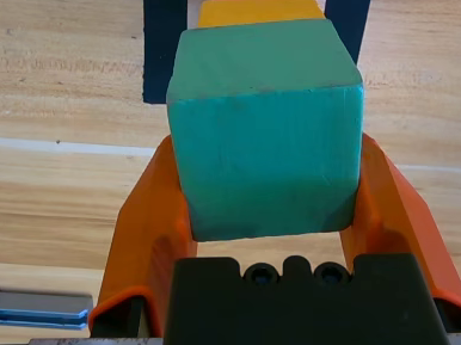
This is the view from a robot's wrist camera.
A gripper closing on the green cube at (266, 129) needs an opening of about 0.040 m.
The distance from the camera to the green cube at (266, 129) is 0.100 m.
